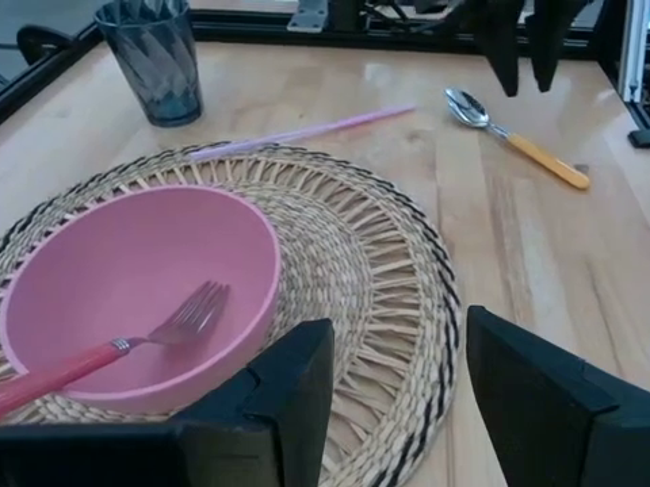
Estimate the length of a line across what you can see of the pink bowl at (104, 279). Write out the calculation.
Actual size ≈ 14.1 cm
Edge pixels: (4, 299), (275, 299)
Apparent size = 275 - 4 = 271 px
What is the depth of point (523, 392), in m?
0.076
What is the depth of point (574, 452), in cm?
6.2
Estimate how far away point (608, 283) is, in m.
0.335
